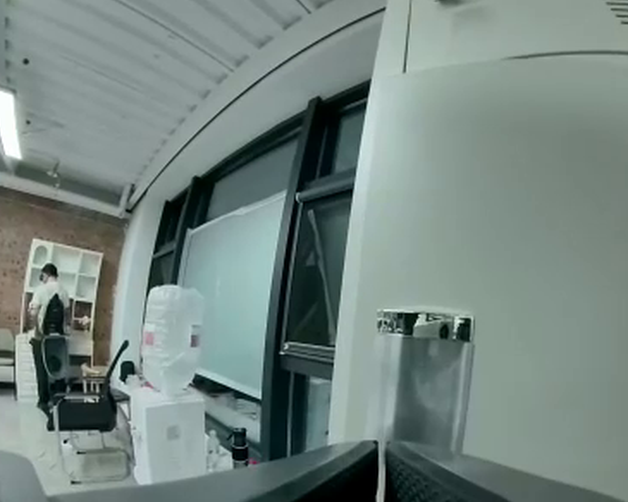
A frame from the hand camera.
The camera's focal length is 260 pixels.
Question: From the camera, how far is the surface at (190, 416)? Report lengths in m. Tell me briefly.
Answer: Its depth is about 1.00 m.

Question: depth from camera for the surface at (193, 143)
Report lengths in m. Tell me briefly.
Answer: Roughly 2.41 m from the viewpoint.

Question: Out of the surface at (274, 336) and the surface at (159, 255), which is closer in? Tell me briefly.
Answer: The surface at (274, 336) is in front.

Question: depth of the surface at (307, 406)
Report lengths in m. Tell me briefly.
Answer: That's 1.28 m.

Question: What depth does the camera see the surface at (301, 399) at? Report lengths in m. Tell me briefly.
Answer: Estimated at 1.28 m.

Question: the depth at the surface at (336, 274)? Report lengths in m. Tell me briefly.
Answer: Roughly 1.28 m from the viewpoint.

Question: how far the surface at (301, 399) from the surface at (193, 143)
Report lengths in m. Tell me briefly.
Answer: Straight line: 2.34 m.

